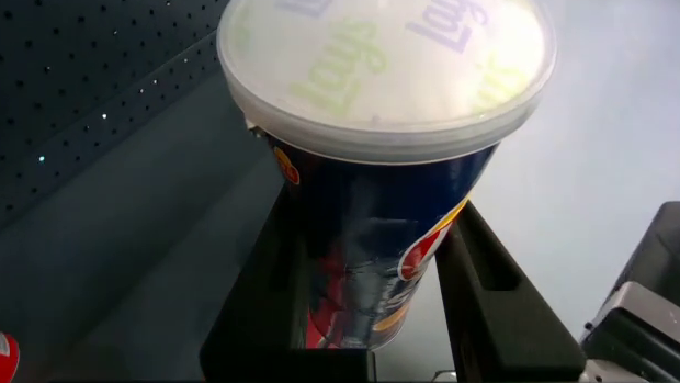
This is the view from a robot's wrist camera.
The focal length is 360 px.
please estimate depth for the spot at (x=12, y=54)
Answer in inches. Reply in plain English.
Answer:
The spot at (x=12, y=54) has a depth from the camera of 12.6 in.
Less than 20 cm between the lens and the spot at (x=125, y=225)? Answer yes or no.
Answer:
no
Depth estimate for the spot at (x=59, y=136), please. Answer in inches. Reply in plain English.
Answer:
In this image, the depth of the spot at (x=59, y=136) is roughly 14.8 in.
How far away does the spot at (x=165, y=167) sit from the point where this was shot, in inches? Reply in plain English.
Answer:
The distance from the camera to the spot at (x=165, y=167) is 16.5 in.
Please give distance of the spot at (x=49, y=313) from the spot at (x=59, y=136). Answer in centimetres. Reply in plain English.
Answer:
From the spot at (x=49, y=313) to the spot at (x=59, y=136) it is 18.2 cm.
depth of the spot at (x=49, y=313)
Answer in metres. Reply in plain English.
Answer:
In camera coordinates, the spot at (x=49, y=313) has a depth of 0.312 m.
